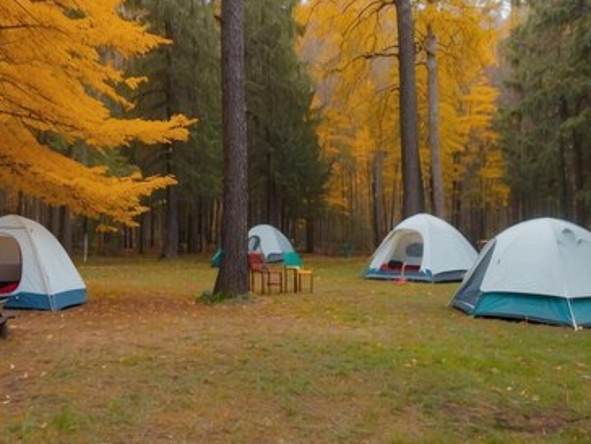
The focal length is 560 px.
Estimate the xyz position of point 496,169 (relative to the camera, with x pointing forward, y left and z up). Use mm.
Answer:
(30342, -10124, 2655)

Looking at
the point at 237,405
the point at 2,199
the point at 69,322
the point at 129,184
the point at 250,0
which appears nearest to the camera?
the point at 237,405

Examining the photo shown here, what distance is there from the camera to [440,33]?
17.5 metres

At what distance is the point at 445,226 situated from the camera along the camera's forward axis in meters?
15.3

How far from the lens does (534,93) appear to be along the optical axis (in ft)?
69.6

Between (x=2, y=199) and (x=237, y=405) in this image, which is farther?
(x=2, y=199)

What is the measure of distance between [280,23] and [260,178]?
6862 mm

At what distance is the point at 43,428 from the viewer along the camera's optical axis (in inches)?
148

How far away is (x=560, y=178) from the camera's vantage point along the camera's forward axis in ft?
79.4

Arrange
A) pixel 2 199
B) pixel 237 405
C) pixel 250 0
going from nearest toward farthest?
pixel 237 405 < pixel 250 0 < pixel 2 199

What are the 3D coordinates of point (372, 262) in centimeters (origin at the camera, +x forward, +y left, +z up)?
(1541, -201, -109)

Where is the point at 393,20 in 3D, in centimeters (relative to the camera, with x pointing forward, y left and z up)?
(1877, -311, 651)

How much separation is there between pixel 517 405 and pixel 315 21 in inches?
579

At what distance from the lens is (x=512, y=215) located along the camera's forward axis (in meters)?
39.9

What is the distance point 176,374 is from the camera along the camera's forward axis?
5.24 metres

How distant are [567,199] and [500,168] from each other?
5.55 metres

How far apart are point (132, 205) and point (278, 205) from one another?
18.1 meters

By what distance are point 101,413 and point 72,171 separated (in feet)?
24.4

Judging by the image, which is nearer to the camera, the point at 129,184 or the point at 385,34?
the point at 129,184

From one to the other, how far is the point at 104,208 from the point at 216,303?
283cm

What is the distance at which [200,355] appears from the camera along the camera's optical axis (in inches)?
237

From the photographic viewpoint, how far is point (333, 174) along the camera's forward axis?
103 ft

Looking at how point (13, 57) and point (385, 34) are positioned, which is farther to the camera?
point (385, 34)
